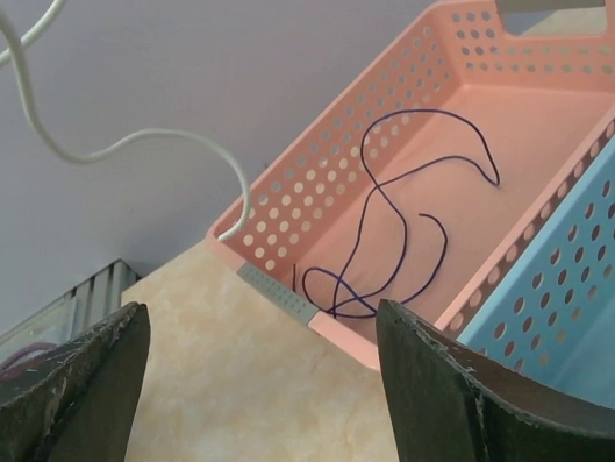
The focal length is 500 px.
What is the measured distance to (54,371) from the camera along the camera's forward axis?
88mm

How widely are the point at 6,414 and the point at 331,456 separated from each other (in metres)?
0.265

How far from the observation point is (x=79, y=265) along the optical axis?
0.589 m

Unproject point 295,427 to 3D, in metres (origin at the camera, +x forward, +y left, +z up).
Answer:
(0.328, 0.008, -0.129)

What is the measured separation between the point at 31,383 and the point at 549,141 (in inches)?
15.22

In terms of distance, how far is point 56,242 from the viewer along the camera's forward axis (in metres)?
0.564

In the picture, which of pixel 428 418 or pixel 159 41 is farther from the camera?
pixel 159 41

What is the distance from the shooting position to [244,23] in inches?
19.07

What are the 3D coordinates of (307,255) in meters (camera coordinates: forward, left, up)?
(0.430, 0.001, -0.021)

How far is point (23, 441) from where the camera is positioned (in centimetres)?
7.0

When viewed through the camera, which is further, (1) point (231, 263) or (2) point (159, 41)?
(2) point (159, 41)

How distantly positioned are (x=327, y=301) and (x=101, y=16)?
0.327 m

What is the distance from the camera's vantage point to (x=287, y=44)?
506mm

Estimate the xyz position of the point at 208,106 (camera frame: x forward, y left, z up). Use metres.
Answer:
(0.521, 0.103, 0.129)

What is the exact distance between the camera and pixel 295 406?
339 millimetres

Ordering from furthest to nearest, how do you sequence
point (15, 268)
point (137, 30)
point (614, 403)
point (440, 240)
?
point (15, 268)
point (137, 30)
point (440, 240)
point (614, 403)

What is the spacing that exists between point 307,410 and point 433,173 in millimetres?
214

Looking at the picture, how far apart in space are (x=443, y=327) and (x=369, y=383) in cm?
11.5

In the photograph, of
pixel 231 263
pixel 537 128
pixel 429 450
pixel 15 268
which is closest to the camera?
pixel 429 450

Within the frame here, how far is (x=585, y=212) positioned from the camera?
24.9 cm

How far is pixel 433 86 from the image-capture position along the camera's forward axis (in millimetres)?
464

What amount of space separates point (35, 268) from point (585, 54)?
58.7cm

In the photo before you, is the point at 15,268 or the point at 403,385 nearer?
the point at 403,385
